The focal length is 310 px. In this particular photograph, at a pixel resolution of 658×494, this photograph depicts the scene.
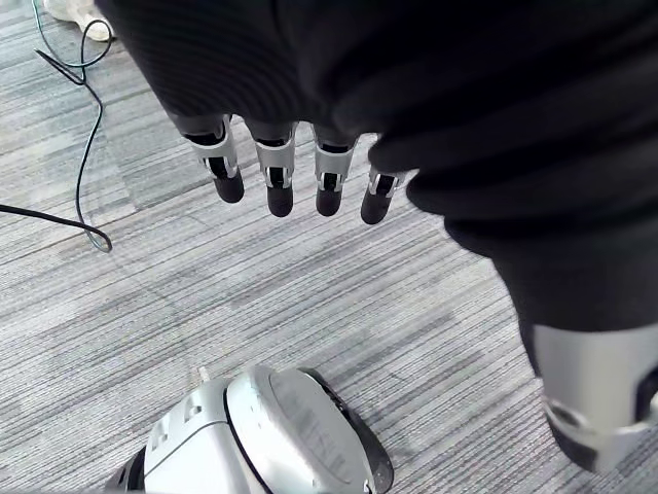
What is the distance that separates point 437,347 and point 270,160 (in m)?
0.410

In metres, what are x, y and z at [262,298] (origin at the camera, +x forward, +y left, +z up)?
(0.494, 0.121, -0.069)

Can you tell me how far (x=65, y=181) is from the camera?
565mm

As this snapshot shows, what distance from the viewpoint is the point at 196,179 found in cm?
58.1

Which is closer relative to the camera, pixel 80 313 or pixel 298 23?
pixel 298 23

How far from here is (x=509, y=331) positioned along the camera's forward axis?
0.479 meters

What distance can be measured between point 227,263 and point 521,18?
1.720 feet

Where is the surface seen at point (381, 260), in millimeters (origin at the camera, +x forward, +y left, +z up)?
(523, -73, -9)

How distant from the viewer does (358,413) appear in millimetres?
425

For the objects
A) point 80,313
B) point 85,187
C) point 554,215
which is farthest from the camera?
point 85,187

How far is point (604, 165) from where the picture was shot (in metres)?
0.062

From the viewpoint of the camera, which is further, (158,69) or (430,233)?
(430,233)

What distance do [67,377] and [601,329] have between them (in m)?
0.593

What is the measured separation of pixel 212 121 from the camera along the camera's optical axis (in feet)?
0.276

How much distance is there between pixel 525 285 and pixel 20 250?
717 millimetres

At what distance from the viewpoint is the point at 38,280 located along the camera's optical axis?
492 millimetres

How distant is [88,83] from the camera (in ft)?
2.190

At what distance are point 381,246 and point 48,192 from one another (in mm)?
603

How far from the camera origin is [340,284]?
50.4 centimetres

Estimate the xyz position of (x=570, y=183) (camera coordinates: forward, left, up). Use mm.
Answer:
(66, -49, 15)

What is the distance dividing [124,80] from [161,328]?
1.855 feet

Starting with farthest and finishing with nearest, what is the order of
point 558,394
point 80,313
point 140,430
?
point 80,313 > point 140,430 > point 558,394

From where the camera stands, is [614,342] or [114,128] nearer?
[614,342]
